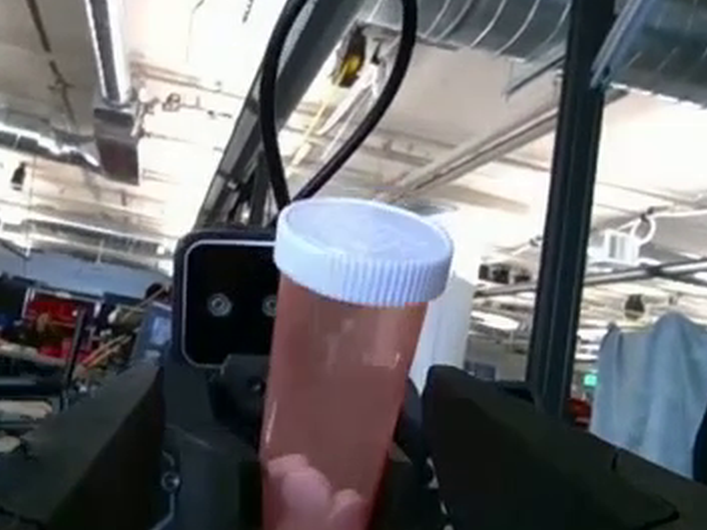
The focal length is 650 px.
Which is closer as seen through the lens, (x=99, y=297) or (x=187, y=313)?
(x=187, y=313)

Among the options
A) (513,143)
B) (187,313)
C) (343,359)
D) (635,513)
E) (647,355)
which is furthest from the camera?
(513,143)

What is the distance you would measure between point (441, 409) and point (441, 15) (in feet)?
8.069

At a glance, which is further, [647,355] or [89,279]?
[89,279]

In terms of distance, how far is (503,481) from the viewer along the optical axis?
0.085m

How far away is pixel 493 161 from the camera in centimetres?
467.4

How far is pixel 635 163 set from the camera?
14.220ft

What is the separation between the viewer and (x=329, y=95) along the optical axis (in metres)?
3.925

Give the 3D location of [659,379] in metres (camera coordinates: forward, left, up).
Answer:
(2.677, -1.153, -0.440)

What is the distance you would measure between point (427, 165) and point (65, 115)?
2.836 m

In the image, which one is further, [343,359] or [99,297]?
[99,297]

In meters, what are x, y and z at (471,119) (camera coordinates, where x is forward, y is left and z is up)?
(4.315, -0.725, 0.926)

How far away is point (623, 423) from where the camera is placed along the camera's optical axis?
283.4 cm

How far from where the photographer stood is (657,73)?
8.502 ft

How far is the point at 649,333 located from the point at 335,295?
3011mm

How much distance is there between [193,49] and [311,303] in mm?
4063

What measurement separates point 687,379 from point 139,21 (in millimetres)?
3209

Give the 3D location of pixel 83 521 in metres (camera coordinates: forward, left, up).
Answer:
(0.061, 0.027, -0.026)

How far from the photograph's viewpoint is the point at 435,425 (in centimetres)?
10.5

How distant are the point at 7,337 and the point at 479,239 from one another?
4149mm

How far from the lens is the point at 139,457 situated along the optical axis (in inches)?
3.20

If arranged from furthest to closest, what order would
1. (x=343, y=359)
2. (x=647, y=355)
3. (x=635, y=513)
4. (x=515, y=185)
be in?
(x=515, y=185) > (x=647, y=355) > (x=343, y=359) > (x=635, y=513)

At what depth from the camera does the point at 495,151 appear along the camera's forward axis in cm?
431.0
